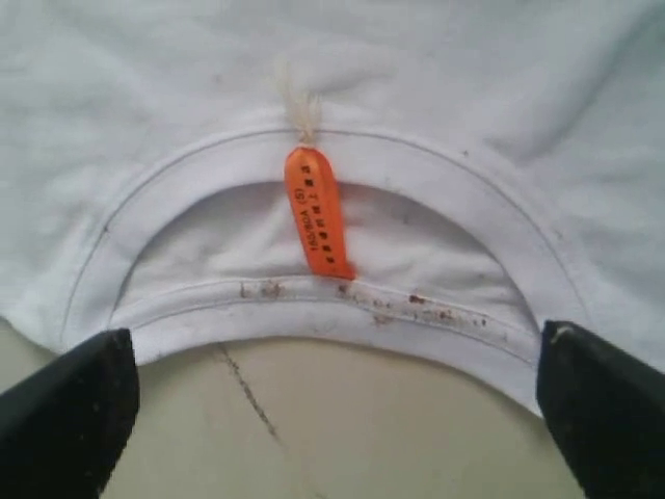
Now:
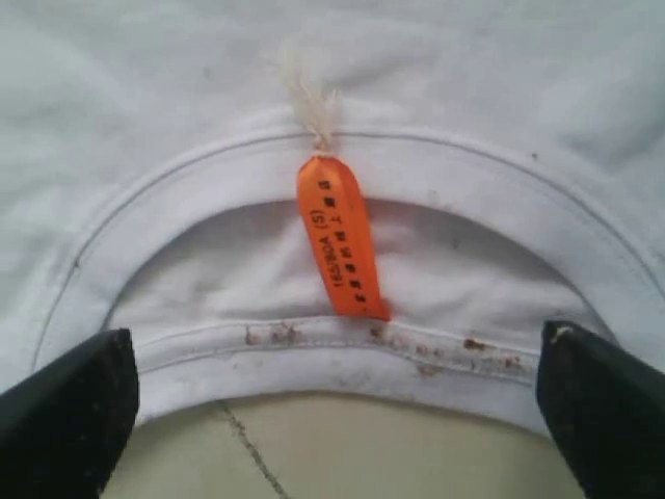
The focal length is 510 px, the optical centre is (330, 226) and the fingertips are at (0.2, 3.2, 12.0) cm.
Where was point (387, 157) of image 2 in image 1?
[355, 150]
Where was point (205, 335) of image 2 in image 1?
[207, 289]
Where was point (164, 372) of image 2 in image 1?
[174, 319]
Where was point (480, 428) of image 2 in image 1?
[420, 367]
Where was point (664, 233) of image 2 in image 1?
[560, 216]
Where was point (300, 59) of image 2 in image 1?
[290, 70]
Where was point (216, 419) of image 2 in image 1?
[216, 360]
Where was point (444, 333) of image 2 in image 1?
[394, 290]
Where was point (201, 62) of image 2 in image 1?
[210, 69]
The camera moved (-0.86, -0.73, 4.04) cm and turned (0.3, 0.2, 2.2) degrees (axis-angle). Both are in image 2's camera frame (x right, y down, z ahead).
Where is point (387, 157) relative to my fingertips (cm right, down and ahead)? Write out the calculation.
In image 1: (355, 150)
Lens distortion: small
Without the rotation = (355, 150) rotated by (-0.3, -0.2, -2.2) degrees = (350, 152)
Parallax in x = 350 - 387 = -37 px
Pixels from centre = 350 - 330 = 20 px
Depth = (focal length * move right - pixels from centre * move ahead) / parallax = (510 * (-0.86) - 20 * 4.04) / (-37) = (-438.6 - 80.8) / (-37) = -519.4 / (-37) = 14.0 cm
Right of the camera = (x - centre x) * depth / focal length = (387 - 330) * 14.0 / 510 = 1.6 cm
Down from the camera = (y - centre y) * depth / focal length = (157 - 226) * 14.0 / 510 = -1.9 cm
Offset = (right, down, depth) - fingertips = (1.6, -1.9, 14.0) - (0.2, 3.2, 12.0) = (1.4, -5.1, 2.0) cm
Between the fingers? no
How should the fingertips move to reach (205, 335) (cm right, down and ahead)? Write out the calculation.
In image 1: (207, 289)
Lens distortion: small
Without the rotation = (207, 289) rotated by (-0.3, -0.2, -2.2) degrees = (208, 296)
Parallax in y = 296 - 335 = -39 px
Pixels from centre = 296 - 226 = 70 px
Depth = (focal length * move down - pixels from centre * move ahead) / parallax = (510 * (-0.73) - 70 * 4.04) / (-39) = (-372.3 - 282.8) / (-39) = -655.1 / (-39) = 16.8 cm
Right of the camera = (x - centre x) * depth / focal length = (205 - 330) * 16.8 / 510 = -4.1 cm
Down from the camera = (y - centre y) * depth / focal length = (335 - 226) * 16.8 / 510 = 3.6 cm
Offset = (right, down, depth) - fingertips = (-4.1, 3.6, 16.8) - (0.2, 3.2, 12.0) = (-4.3, 0.4, 4.8) cm
Between the fingers? no
